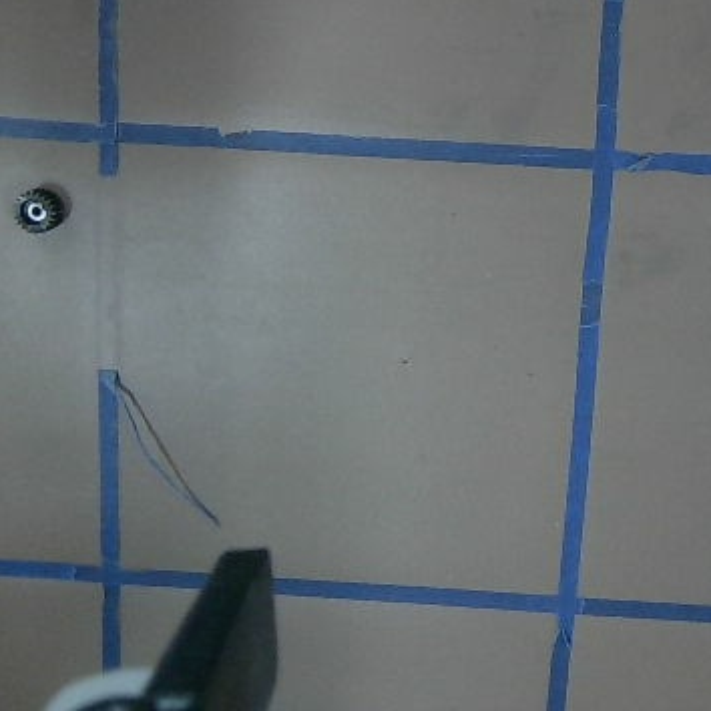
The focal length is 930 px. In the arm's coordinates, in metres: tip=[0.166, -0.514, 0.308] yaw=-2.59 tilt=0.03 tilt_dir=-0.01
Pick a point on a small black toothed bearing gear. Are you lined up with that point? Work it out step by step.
Small black toothed bearing gear: pixel (43, 209)
Spot straight below the gripper: (522, 283)
Offset right in the image ≈ -0.237 m
Offset up in the image ≈ 0.042 m
Image right, in the arm's axes = (cos(yaw), sin(yaw)) = (cos(-2.59), sin(-2.59)) = (-0.852, -0.524)
Image up, in the arm's axes = (-sin(yaw), cos(yaw)) = (0.524, -0.852)
Move = offset right · image right + offset up · image up = -0.237 · (-0.852, -0.524) + 0.042 · (0.524, -0.852) = (0.224, 0.088) m
Target = tip + move = (0.166, -0.514) + (0.224, 0.088) = (0.390, -0.426) m
Length of the move = √(0.224² + 0.088²) = 0.241 m
Lined up (within 0.02 m)? 0.241 ≥ 0.02, so no
